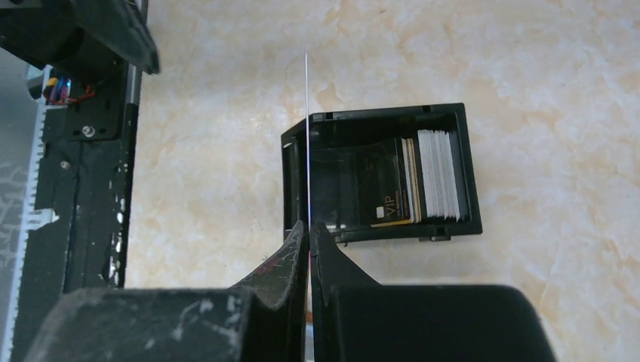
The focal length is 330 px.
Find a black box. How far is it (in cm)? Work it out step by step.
Pixel: (347, 128)
Opposite edges: (388, 108), (397, 237)
Size in pixels = √((397 - 388)² + (237 - 108)²) = 129 px
Actual size ≈ 11.7 cm
Distance = focal length · actual size / size in pixels = 330 · 11.7 / 129 = 29.9 cm
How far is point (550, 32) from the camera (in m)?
0.385
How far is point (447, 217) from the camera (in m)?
0.301
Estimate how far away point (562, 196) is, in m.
0.347
